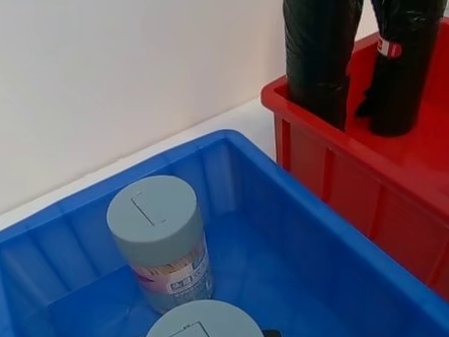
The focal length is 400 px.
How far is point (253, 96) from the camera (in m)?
0.41
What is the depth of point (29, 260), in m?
0.25
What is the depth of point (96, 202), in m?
0.24
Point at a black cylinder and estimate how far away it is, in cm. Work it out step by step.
Location: (321, 9)
Edge pixels: (287, 55), (351, 55)
Apparent size = 351 - 287 = 64 px
Actual size ≈ 3.9 cm
Distance = focal length · actual size / apparent size = 400 · 3.9 / 64 = 24.4 cm
